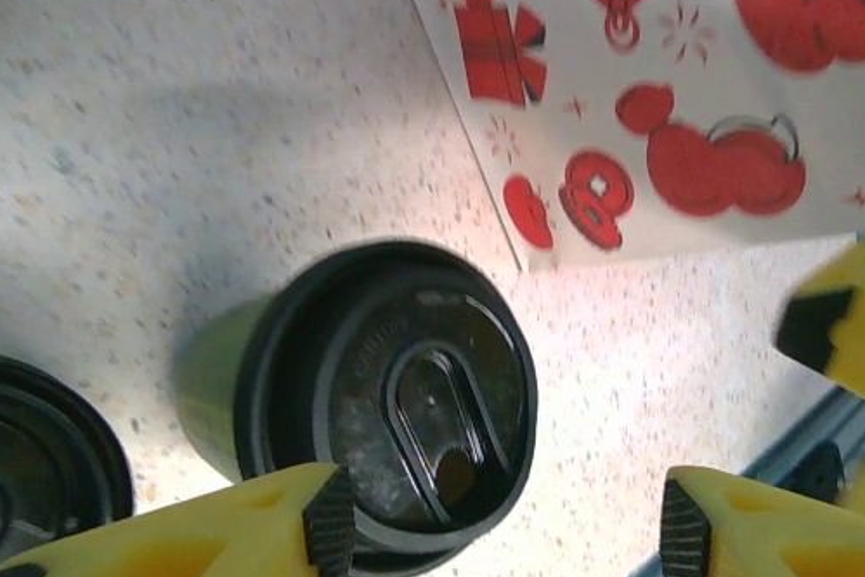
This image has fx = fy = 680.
For the arm to point straight at the red-and-white paper bag near (720, 26), its up/down shift in the gripper's own frame is 4 centimeters up.
The remaining forward travel before the fingers are even with the red-and-white paper bag near (720, 26) is 17 centimeters.
Taken left-right from the claw, the red-and-white paper bag near (720, 26) is located 7 centimeters to the right.
